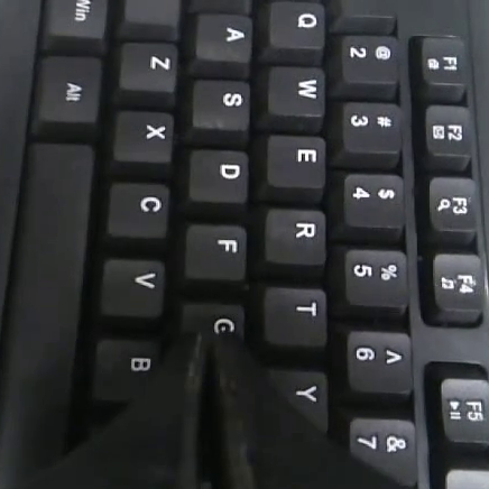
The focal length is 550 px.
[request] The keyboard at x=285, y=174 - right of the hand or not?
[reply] Yep
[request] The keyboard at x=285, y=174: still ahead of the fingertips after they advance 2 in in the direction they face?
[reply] Nope
